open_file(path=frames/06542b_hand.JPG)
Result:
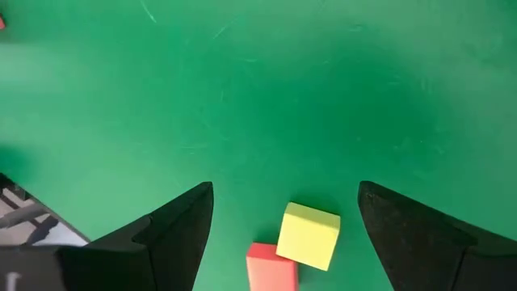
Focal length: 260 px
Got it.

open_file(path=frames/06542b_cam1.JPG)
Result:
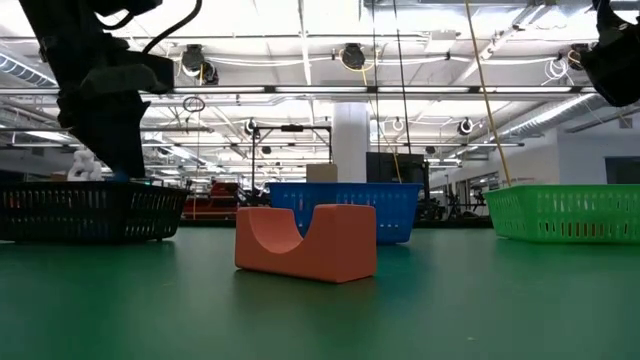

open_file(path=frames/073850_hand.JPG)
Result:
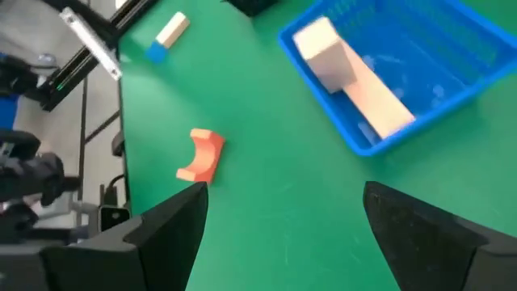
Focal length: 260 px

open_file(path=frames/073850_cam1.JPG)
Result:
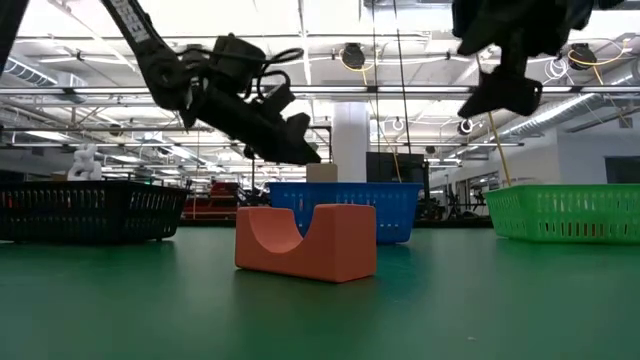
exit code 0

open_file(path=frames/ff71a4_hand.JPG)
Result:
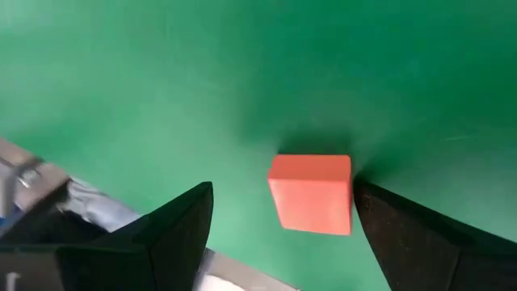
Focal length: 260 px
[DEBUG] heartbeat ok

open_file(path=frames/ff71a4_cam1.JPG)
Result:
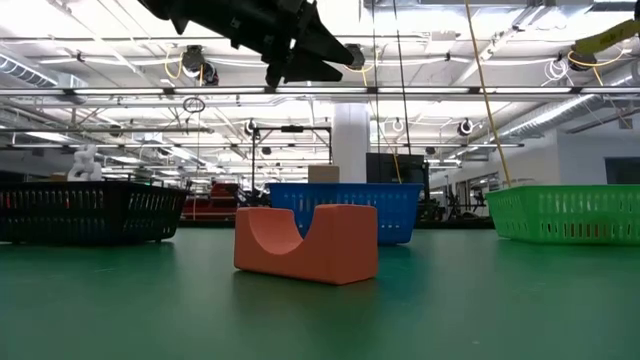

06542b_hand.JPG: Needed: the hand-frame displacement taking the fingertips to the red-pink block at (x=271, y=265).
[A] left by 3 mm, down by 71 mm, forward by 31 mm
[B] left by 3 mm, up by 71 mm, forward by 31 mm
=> A
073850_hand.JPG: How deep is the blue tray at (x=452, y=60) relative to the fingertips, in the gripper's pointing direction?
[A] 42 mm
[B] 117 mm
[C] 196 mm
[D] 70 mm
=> B
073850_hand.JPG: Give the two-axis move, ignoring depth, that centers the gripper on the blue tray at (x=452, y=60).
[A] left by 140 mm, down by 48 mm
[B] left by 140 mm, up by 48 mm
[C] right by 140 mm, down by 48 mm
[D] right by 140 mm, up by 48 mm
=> D
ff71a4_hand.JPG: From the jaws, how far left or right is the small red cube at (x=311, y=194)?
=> Right by 9 mm
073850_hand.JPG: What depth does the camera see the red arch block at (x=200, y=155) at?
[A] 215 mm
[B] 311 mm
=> B
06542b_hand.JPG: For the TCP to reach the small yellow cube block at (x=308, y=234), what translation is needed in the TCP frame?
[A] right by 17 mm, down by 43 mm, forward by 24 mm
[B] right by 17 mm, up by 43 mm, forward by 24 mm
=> A
